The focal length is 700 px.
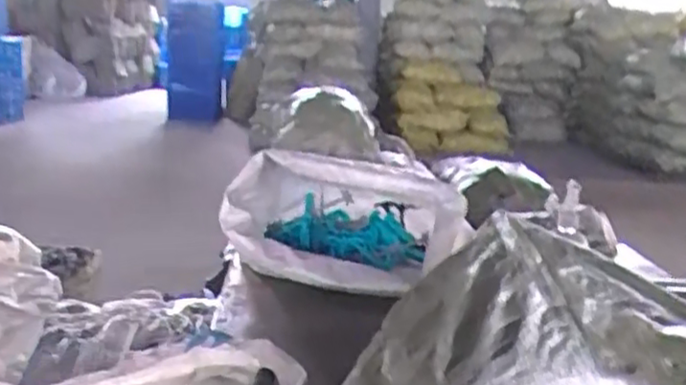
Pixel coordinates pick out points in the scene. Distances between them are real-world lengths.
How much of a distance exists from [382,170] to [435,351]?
478 mm

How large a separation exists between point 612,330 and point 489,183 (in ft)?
7.26

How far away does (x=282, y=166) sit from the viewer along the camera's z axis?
111.9 centimetres

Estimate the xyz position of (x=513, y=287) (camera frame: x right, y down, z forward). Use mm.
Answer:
(189, 106, 776)

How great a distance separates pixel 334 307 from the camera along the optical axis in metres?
1.08

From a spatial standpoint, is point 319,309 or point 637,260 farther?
point 637,260

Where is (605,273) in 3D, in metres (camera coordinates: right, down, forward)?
(0.277, 0.085, 0.736)

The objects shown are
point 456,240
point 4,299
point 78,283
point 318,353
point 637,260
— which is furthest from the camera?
point 78,283

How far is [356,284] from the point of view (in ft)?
3.61

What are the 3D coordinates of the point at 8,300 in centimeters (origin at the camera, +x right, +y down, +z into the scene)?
(-58.7, 18.9, 122.6)

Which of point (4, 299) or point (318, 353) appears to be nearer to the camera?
point (318, 353)

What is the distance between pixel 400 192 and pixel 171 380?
1.811 ft

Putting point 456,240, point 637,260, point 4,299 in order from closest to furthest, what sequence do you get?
1. point 456,240
2. point 4,299
3. point 637,260

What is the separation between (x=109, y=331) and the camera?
4.416ft

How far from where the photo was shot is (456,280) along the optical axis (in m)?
0.86

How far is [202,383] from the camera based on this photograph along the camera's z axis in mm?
816

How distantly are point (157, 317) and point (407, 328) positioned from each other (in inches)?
29.22

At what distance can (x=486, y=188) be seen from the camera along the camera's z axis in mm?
2809

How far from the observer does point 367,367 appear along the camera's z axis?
31.49 inches

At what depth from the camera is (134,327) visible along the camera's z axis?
4.252ft

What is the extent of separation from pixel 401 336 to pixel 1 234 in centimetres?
96.2

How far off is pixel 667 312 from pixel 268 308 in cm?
63.0

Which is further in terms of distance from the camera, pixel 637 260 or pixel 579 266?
pixel 637 260
